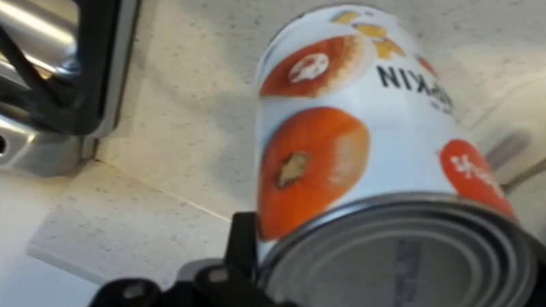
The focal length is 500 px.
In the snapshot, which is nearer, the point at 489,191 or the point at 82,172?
the point at 489,191

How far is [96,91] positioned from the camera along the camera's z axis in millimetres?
356

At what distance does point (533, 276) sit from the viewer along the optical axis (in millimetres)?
128

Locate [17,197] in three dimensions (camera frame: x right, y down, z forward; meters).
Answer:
(-0.213, 0.037, 0.415)

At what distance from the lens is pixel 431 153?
0.405 feet

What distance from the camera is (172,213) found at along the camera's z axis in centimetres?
44.9

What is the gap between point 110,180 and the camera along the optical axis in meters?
0.446

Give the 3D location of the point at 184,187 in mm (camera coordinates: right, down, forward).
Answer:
(-81, 31, 453)

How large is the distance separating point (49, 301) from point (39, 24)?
0.213m

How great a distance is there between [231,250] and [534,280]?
3.16 inches

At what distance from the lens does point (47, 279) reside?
0.387 meters

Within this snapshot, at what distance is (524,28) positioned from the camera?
284 mm

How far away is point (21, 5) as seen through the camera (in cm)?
38.7

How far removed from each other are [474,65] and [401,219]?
0.728ft

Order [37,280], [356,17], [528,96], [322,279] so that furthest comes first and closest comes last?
[37,280], [528,96], [356,17], [322,279]

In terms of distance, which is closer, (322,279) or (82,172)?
(322,279)

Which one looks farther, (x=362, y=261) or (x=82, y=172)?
(x=82, y=172)

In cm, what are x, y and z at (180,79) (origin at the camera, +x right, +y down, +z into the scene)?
(-6.8, -5.4, 37.5)

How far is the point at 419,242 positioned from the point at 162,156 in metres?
0.338

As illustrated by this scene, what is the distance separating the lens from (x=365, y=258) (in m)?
0.126

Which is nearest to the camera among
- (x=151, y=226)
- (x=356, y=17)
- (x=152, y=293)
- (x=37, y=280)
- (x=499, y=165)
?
(x=152, y=293)

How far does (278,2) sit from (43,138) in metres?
0.209

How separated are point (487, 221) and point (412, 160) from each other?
0.022m
